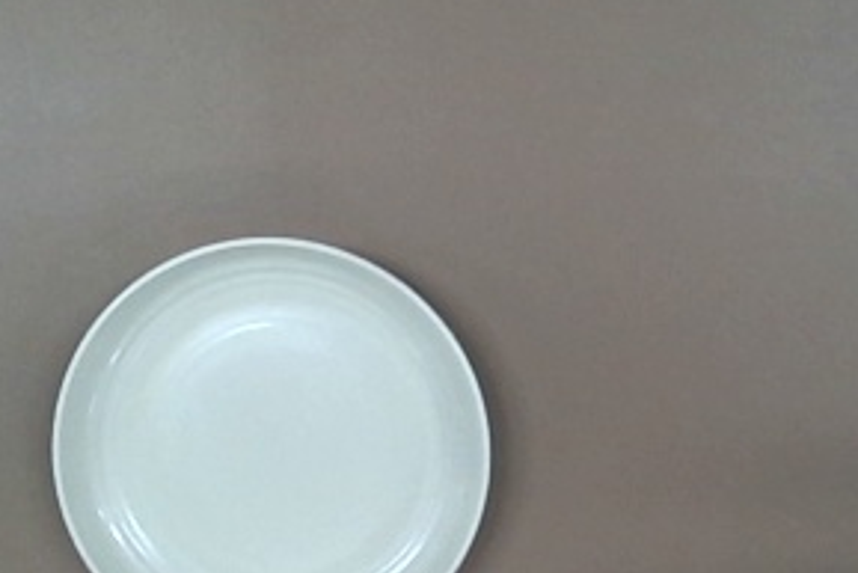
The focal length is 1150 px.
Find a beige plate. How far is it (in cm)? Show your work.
Location: (268, 452)
Edges: (51, 452), (491, 452)
Span in pixels = 491 - 51 = 440 px
True span ≈ 20.0 cm
Depth = focal length * true span / span in pixels = 1150 * 20.0 / 440 = 52.3 cm
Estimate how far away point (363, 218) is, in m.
0.535
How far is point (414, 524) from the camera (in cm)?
54.1
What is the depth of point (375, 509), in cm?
54.3
